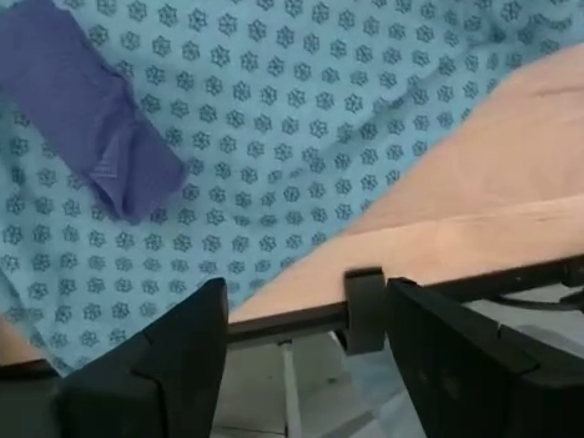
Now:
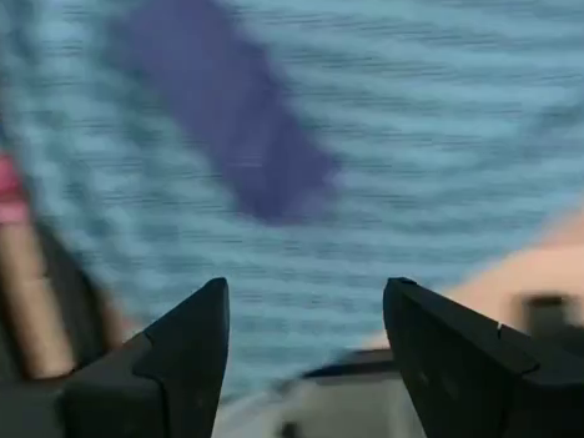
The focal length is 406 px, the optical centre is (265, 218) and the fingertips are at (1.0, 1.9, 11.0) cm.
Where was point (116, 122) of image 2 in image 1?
out of view
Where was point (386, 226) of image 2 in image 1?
[231, 220]
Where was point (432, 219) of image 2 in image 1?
[269, 212]
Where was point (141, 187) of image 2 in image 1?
[6, 193]
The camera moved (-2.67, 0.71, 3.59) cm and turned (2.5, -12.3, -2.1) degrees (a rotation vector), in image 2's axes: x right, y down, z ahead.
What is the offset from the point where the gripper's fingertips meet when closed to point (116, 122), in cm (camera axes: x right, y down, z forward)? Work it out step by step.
Same point in image 1: out of view, so can't triangulate
Depth by eye ≈ 18.5 cm
Right of the camera = (x − centre x) × depth / focal length = (116 − 265) × 18.5 / 406 = -6.8 cm
Down from the camera = (y − centre y) × depth / focal length = (122 − 218) × 18.5 / 406 = -4.4 cm
Offset = (right, down, depth) − fingertips = (-6.8, -4.4, 18.5) − (1.0, 1.9, 11.0) = (-7.8, -6.3, 7.5) cm
Between the fingers? no
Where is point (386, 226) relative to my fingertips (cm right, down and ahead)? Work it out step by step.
Same point in image 1: (231, 220)
Lens distortion: small
Corrected for the turn = (231, 220) rotated by (-2.5, 12.3, 2.1) degrees = (318, 238)
Shift in x = 318 − 386 = -68 px
Pixels from centre = 318 − 265 = 53 px
Depth = (focal length × move right − pixels from centre × move ahead) / shift = (406 × (-2.67) − 53 × 3.59) / (-68) = (-1084.02 − 190.27) / (-68) = -1274.29 / (-68) = 18.7 cm
Right of the camera = (x − centre x) × depth / focal length = (386 − 265) × 18.7 / 406 = 5.6 cm
Down from the camera = (y − centre y) × depth / focal length = (226 − 218) × 18.7 / 406 = 0.4 cm
Offset = (right, down, depth) − fingertips = (5.6, 0.4, 18.7) − (1.0, 1.9, 11.0) = (4.6, -1.5, 7.7) cm
Between the fingers? no
